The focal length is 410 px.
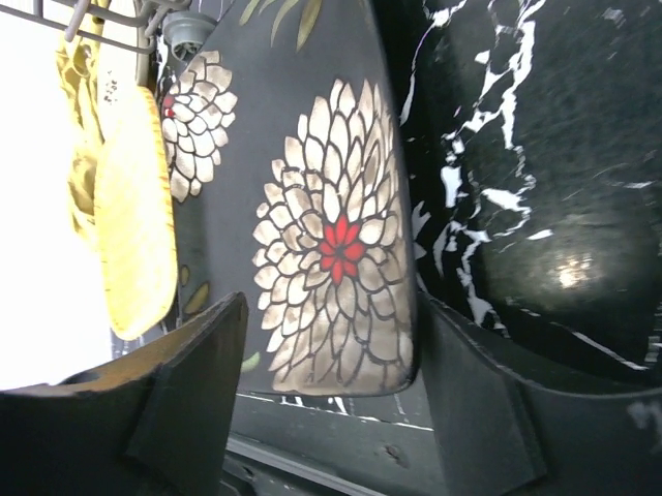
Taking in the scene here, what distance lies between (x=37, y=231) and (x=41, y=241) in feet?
0.044

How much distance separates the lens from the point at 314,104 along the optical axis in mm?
188

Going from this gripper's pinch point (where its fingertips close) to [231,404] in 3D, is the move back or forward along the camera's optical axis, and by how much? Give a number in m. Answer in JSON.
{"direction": "back", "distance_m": 0.027}

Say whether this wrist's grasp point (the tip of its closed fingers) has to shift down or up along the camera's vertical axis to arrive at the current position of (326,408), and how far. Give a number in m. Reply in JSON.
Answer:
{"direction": "down", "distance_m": 0.057}

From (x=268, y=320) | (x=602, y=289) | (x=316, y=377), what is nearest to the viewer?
(x=602, y=289)

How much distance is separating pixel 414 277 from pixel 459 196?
32mm

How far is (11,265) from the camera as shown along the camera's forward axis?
51.0 cm

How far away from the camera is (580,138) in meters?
0.112

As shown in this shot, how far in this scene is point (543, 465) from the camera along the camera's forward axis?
6.1cm

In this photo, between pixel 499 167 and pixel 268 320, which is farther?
pixel 268 320

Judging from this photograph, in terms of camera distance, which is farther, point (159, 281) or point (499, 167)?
point (159, 281)

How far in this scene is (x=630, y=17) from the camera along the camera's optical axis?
0.103 metres

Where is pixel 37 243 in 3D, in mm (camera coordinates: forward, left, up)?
(530, 394, 12)

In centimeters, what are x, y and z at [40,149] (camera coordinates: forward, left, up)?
(54.7, 40.2, 14.1)

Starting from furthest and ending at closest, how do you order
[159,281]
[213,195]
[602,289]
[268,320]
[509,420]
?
[159,281]
[213,195]
[268,320]
[602,289]
[509,420]

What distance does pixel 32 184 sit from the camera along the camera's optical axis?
0.535 m

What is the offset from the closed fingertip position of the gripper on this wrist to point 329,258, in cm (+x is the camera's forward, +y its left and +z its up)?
(2.9, 0.1, 1.7)

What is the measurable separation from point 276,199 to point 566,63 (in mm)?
140

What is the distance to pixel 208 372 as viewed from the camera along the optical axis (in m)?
0.101

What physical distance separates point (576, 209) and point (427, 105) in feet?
0.215

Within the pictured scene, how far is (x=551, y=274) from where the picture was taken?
118mm

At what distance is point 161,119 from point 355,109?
0.639 feet

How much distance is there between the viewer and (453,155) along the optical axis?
14.2cm

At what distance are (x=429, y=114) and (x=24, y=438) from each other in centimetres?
14.5

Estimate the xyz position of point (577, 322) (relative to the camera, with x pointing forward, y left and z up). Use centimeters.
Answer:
(11.3, -6.8, -2.0)

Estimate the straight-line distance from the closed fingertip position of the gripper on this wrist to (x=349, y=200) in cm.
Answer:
4.6
